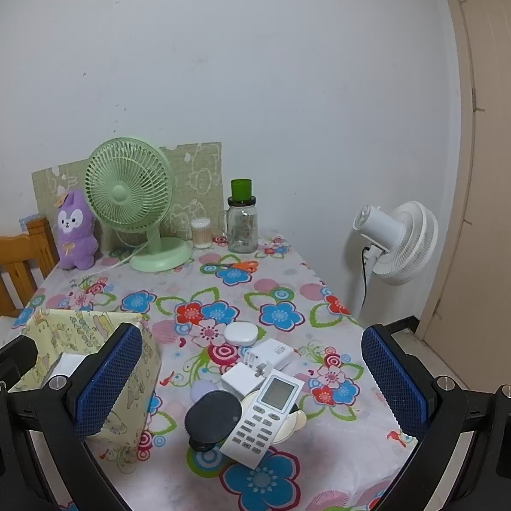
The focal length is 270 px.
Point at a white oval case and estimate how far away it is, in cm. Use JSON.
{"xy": [241, 334], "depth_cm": 40.0}
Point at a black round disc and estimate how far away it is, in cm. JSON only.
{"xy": [213, 420], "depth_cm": 25.5}
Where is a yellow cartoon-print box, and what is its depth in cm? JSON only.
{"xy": [90, 334], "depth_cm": 32.3}
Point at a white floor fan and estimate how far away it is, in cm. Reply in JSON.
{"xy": [399, 241], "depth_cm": 73.5}
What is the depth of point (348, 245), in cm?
94.8
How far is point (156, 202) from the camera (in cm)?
52.0
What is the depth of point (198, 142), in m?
0.684
